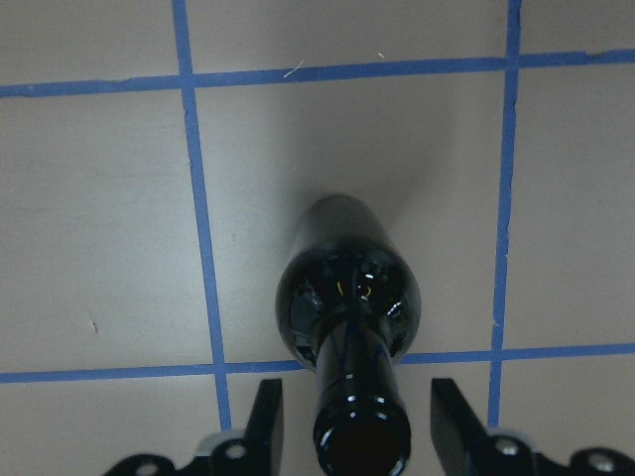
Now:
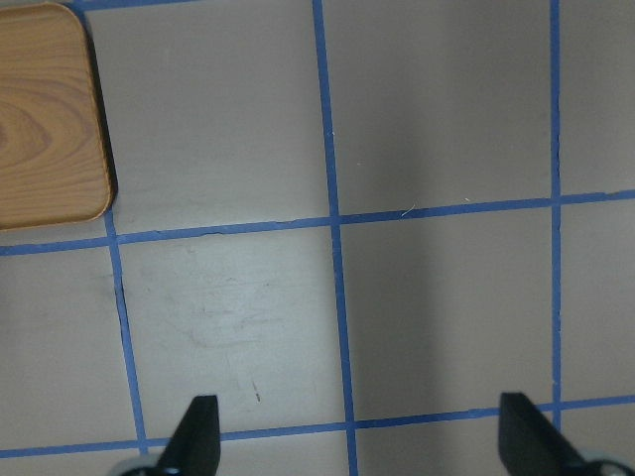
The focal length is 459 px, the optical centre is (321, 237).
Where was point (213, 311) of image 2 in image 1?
[24, 209]
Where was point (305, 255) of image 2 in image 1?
[146, 132]
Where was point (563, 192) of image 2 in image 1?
[523, 50]
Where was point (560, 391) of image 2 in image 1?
[502, 335]
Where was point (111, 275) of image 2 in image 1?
out of view
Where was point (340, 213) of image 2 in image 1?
[195, 71]
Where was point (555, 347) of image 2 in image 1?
[498, 276]
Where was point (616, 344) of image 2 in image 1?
[584, 275]
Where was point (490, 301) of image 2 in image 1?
[411, 209]
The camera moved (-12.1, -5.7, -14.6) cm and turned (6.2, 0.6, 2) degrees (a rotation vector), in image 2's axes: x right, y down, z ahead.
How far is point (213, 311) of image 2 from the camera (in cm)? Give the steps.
Same point in image 1: (24, 209)
Lens distortion: small
Without the rotation = (24, 209) rotated by (-6.2, -0.6, -2) degrees = (17, 269)
Disparity in x = 17 - 213 = -196 px
Pixels from centre = 17 - 321 = -304 px
Depth = (focal length × move right - pixels from centre × move ahead) / disparity = (459 × (-12.1) - (-304) × (-14.6)) / (-196) = (-5553.9 - 4438.4) / (-196) = -9992.3 / (-196) = 51.0 cm
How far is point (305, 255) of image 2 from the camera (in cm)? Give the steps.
Same point in image 1: (146, 132)
Lens distortion: small
Without the rotation = (146, 132) rotated by (-6.2, -0.6, -2) degrees = (141, 189)
Disparity in x = 141 - 305 = -164 px
Pixels from centre = 141 - 321 = -180 px
Depth = (focal length × move right - pixels from centre × move ahead) / disparity = (459 × (-12.1) - (-180) × (-14.6)) / (-164) = (-5553.9 - 2628) / (-164) = -8181.9 / (-164) = 49.9 cm
